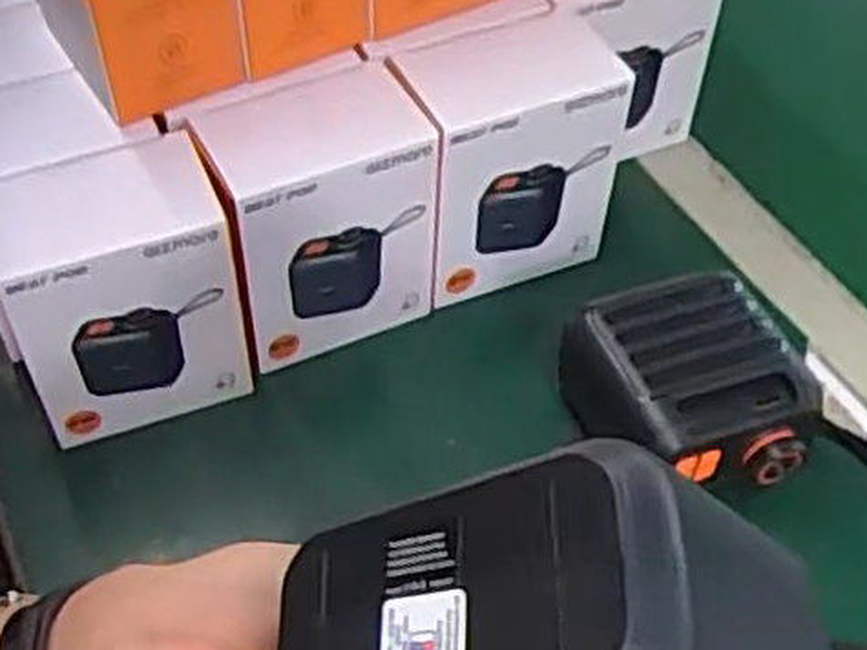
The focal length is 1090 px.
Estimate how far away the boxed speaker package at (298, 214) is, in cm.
52.2
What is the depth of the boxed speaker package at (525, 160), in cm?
54.7
